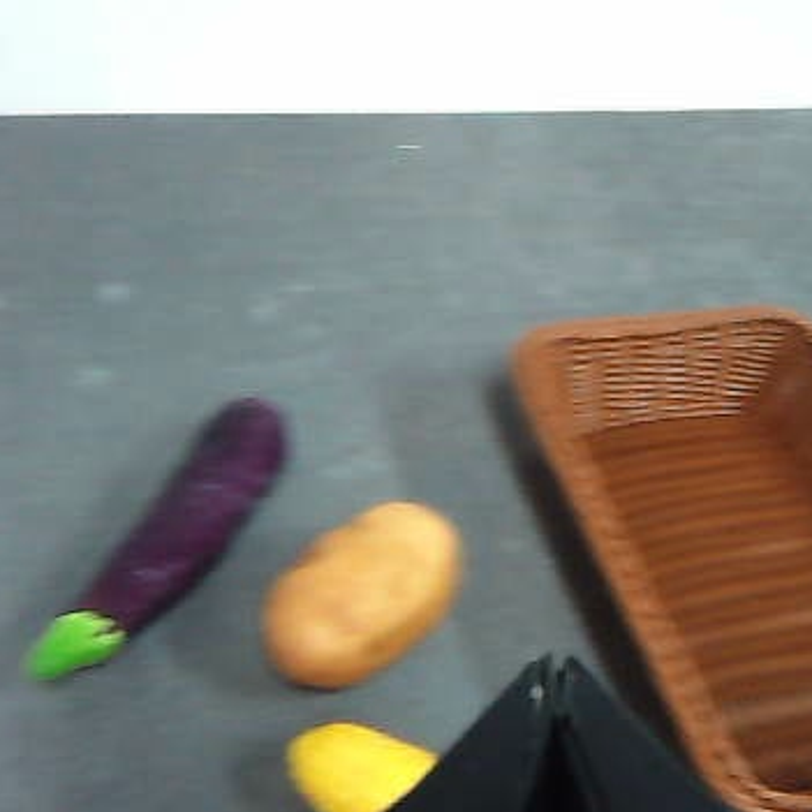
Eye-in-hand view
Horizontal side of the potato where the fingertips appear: right
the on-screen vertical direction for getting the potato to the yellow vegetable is down
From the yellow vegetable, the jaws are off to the right as seen in the photo.
